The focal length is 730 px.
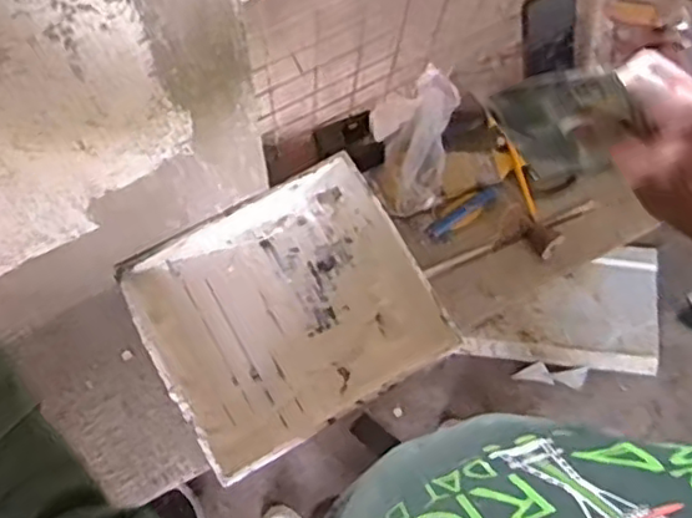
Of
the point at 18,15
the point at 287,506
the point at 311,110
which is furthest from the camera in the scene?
the point at 287,506

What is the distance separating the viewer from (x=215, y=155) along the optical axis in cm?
74.0

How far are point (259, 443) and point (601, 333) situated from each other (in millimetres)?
1045

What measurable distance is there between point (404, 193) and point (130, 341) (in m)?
0.404

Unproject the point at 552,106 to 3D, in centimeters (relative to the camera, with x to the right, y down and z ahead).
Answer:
(14.5, -10.7, 51.2)

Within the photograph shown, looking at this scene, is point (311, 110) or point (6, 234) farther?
point (311, 110)

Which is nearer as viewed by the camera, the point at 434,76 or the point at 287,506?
the point at 434,76

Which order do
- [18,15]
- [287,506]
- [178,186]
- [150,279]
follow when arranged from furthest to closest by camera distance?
1. [287,506]
2. [150,279]
3. [178,186]
4. [18,15]

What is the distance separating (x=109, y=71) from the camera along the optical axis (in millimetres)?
521

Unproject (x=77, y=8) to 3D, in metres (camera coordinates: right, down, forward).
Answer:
(-0.167, -0.156, 0.450)

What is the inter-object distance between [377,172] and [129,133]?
0.448 meters

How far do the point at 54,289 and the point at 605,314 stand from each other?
1.205m

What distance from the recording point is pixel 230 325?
90.7 cm

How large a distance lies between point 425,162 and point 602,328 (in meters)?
0.861

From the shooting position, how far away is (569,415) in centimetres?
162.6

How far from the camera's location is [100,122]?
57.4 centimetres

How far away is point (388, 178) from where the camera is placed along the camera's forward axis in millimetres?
984

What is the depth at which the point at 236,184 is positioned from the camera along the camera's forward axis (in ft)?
2.742

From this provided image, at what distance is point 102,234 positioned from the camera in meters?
0.836

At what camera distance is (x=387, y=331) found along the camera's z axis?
0.936 m

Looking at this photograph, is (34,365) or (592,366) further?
(592,366)

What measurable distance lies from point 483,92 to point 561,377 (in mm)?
818

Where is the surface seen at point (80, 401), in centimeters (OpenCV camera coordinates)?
(-33.1, 17.8, 90.1)
